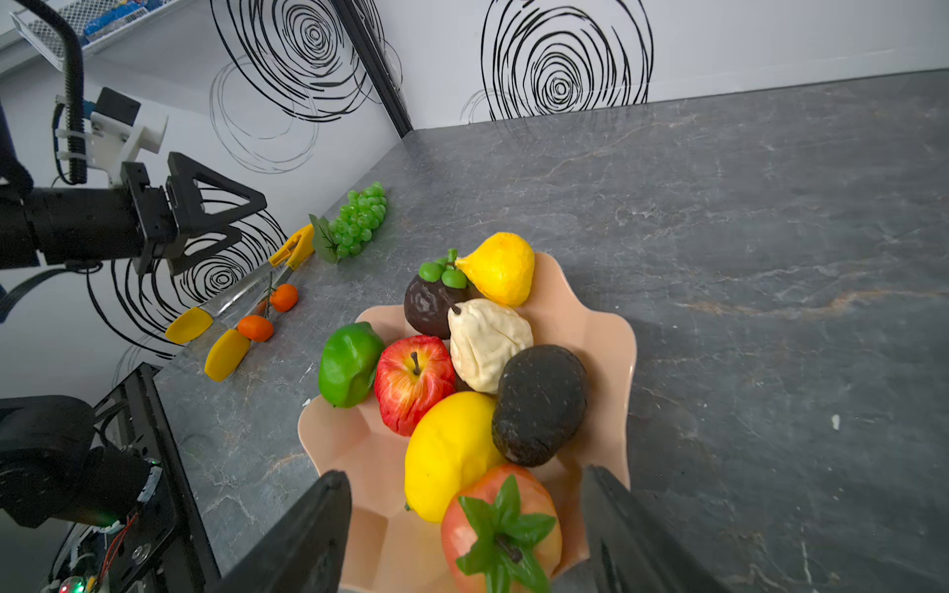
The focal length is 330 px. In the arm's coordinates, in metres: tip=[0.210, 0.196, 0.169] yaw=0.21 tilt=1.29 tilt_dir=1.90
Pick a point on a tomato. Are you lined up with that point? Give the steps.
Tomato: at (500, 529)
Where the gripper would land if lowered straight down: (527, 542)
Offset right in the picture: about -0.010 m
Offset up in the picture: about 0.005 m
Picture right, in the arm's axes = (cos(yaw), sin(yaw)) = (cos(0.21), sin(0.21)) = (0.978, 0.208)
Picture up, in the arm's axes = (-sin(yaw), cos(yaw)) = (-0.208, 0.978)
Move = offset right * picture right + offset up * picture up = -0.010 * (0.978, 0.208) + 0.005 * (-0.208, 0.978) = (-0.011, 0.003) m
Target = tip + move = (0.210, 0.196) + (-0.011, 0.003) = (0.199, 0.199) m
Length of the move = sqrt((-0.011)^2 + 0.003^2) = 0.011 m
Lined up (within 0.02 m)? 0.011 < 0.02, so yes
